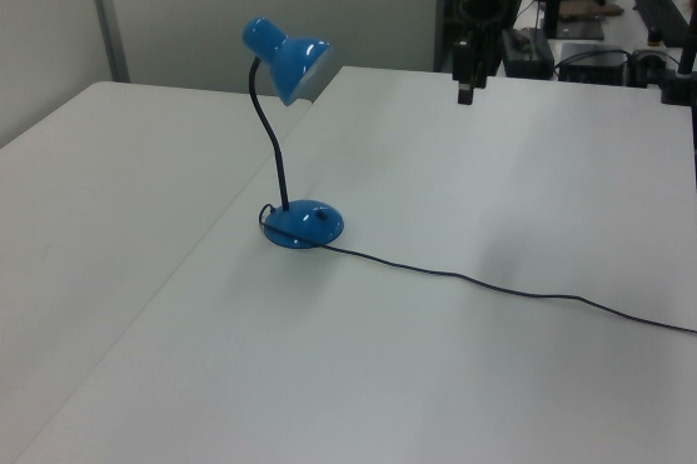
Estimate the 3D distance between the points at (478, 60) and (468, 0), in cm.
8.7
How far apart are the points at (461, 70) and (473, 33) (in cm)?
5.9
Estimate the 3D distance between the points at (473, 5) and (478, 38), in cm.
4.9
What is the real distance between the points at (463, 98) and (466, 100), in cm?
0.6
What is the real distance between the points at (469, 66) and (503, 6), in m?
0.091
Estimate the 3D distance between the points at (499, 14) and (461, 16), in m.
0.053
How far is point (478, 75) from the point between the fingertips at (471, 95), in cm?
3.7
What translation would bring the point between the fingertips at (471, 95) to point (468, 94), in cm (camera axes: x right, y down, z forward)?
-1.3, 0.7, -4.0
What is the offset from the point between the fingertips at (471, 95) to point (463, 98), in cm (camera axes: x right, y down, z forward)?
-1.9, 1.2, -3.6
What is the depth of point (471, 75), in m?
1.088
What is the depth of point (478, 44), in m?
1.084
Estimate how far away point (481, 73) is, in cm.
116.6
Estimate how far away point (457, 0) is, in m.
1.062
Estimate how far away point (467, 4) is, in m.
1.049
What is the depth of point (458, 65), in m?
1.075
